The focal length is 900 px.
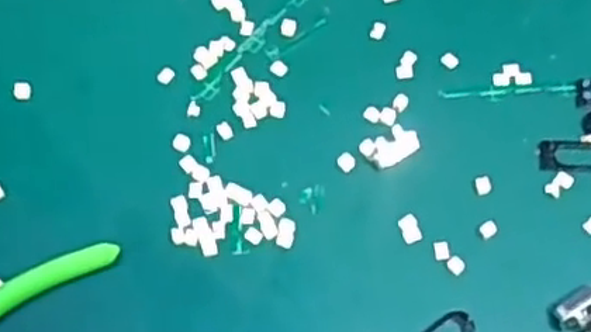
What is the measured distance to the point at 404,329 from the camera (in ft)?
1.031

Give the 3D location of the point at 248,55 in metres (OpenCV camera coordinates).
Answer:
(-0.019, -0.044, 0.362)

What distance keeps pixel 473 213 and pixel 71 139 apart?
15.7 cm

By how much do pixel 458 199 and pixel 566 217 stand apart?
0.040m

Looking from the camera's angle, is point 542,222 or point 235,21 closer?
point 542,222

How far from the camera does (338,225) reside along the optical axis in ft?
1.091

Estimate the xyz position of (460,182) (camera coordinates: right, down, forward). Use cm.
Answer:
(6.2, 0.6, 33.4)

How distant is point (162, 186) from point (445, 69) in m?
0.120

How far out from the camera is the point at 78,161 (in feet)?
1.142

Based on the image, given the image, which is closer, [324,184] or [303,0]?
[324,184]

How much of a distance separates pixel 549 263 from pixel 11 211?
0.200 m

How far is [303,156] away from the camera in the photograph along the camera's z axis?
343 mm

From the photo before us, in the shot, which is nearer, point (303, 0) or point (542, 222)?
point (542, 222)

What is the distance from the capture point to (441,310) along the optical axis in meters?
0.316

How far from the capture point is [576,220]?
1.071ft

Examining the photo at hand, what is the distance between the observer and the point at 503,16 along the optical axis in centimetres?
36.5

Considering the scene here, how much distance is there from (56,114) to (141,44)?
44mm

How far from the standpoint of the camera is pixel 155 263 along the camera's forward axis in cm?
32.8

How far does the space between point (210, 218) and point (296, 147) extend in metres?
0.043

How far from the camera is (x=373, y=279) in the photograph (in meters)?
0.323

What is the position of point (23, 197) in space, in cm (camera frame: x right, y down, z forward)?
(-10.3, 1.2, 34.4)
